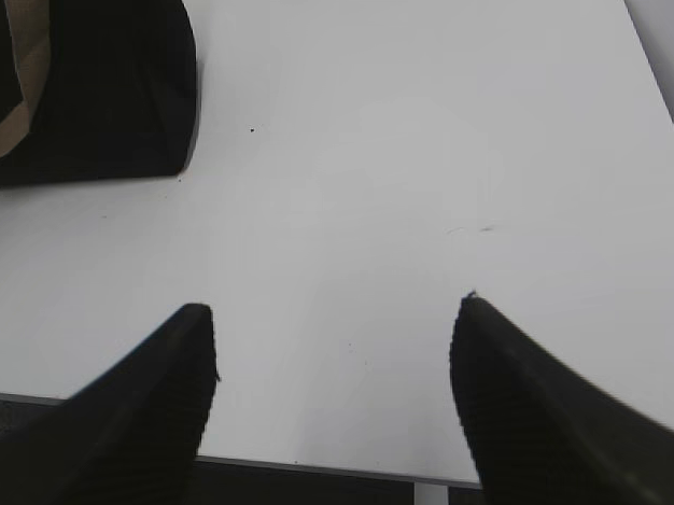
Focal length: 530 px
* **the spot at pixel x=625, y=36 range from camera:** 0.55m
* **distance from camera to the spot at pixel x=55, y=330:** 0.37m
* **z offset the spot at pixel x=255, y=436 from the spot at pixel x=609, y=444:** 0.27m
